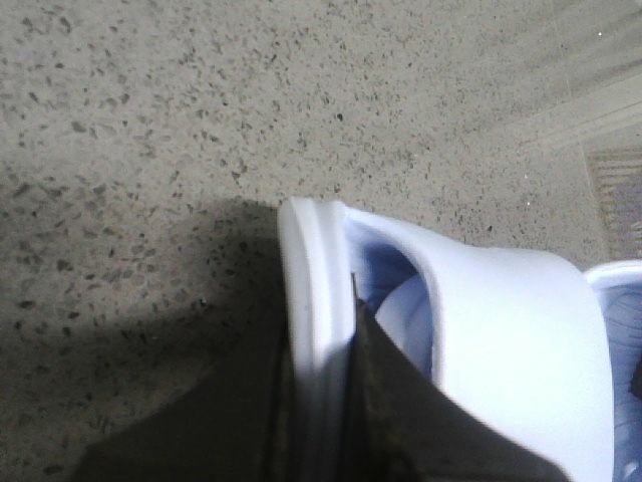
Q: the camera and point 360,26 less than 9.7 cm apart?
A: Nope
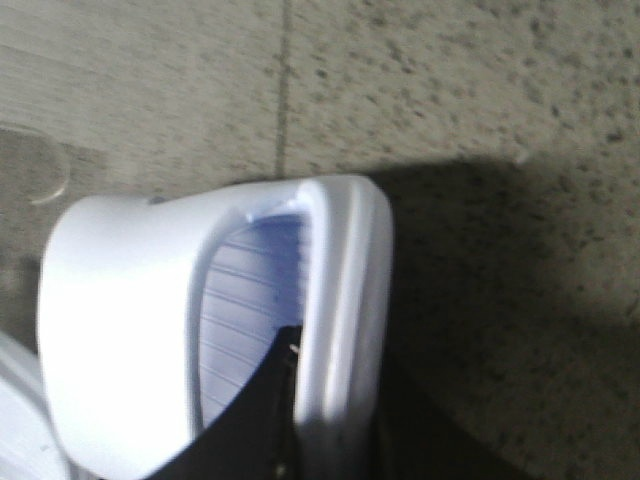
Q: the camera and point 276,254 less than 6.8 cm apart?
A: Nope
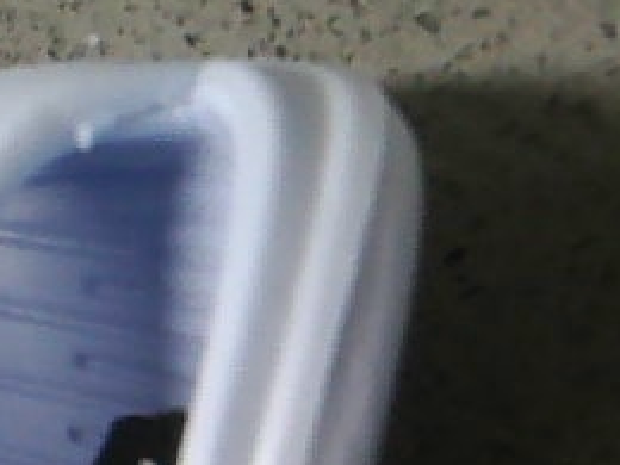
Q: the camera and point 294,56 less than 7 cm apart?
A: Nope
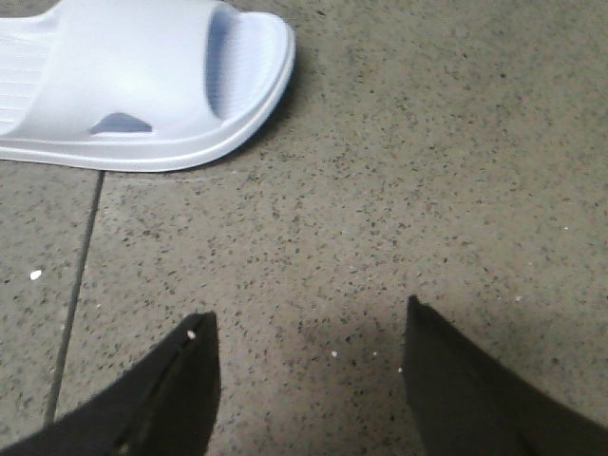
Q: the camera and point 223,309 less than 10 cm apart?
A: Nope
